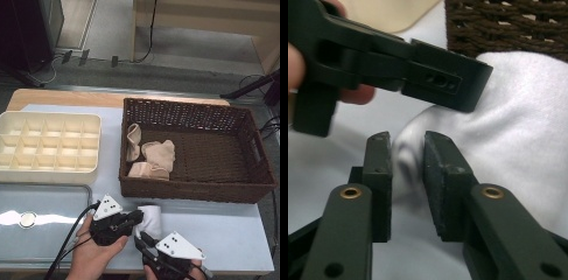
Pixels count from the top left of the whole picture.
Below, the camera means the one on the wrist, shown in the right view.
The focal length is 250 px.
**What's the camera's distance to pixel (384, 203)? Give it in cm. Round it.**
Roughly 8 cm from the viewpoint.

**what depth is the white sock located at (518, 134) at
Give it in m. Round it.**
The depth is 0.12 m.

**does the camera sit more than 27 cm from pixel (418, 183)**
no

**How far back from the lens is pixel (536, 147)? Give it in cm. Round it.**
12 cm or so.

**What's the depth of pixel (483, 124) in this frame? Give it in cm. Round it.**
About 12 cm from the camera.

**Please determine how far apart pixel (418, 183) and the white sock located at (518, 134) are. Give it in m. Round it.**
Somewhere around 0.05 m.

